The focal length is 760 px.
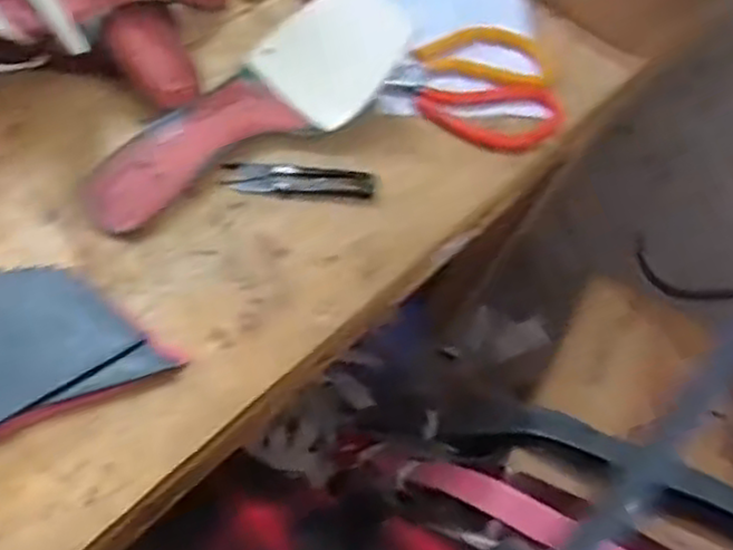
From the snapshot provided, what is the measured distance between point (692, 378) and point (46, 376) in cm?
55.9

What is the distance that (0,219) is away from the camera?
1.521ft

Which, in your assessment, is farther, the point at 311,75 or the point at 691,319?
the point at 691,319

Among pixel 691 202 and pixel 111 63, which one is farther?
pixel 691 202

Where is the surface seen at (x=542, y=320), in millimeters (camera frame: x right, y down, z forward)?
(276, 71, 1269)

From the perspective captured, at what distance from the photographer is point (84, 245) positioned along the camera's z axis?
1.536 feet

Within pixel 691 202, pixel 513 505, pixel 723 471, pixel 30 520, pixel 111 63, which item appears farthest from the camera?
pixel 691 202

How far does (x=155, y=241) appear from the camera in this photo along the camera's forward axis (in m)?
0.476

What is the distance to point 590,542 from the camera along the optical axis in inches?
24.50

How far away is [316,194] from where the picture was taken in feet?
1.713

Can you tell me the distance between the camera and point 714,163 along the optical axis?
38.90 inches

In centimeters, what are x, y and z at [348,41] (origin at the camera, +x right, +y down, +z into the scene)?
(-1.3, -16.1, 52.0)

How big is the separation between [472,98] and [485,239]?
1.330 ft

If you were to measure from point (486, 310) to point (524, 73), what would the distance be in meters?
0.733

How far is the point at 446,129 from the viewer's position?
1.862 feet

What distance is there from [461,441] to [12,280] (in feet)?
1.473

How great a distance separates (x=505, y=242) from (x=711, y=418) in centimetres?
33.8

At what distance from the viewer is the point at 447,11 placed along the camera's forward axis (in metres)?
0.680

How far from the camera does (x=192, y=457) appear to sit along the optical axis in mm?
426

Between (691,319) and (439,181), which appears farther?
(691,319)

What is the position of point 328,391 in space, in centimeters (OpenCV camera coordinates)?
(-5.1, 14.9, 99.4)

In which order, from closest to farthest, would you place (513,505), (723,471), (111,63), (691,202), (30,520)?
(30,520) → (111,63) → (513,505) → (723,471) → (691,202)

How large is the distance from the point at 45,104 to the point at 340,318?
10.26 inches
